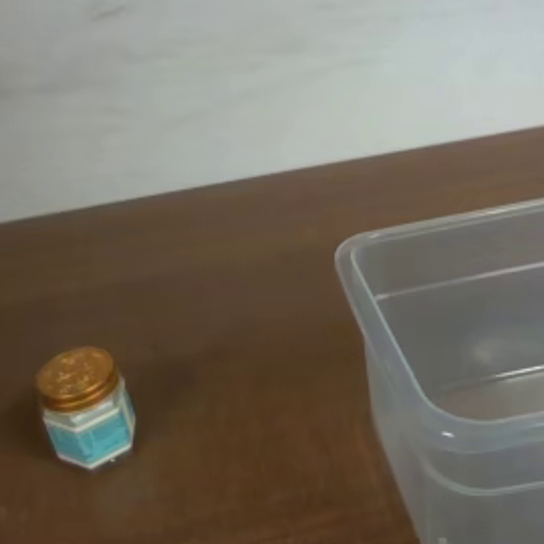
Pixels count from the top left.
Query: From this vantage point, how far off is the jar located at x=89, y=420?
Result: 12.4 inches
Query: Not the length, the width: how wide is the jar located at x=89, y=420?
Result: 1.6 inches
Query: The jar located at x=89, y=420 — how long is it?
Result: 2.3 inches
